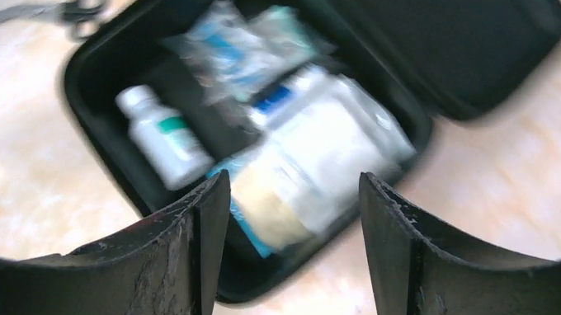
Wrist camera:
What would a ruler say the white bottle located at column 161, row 134 is, lengthwise, in meters? Reply in plain English. Answer: I'd put the white bottle located at column 161, row 134 at 0.107 m.
Does the width of the white bottle located at column 161, row 134 exceed 0.02 m? True or false? Answer: True.
What is the distance between the camera and the white bottle located at column 161, row 134, in meters? Reply in plain English. Answer: Maybe 0.316 m.
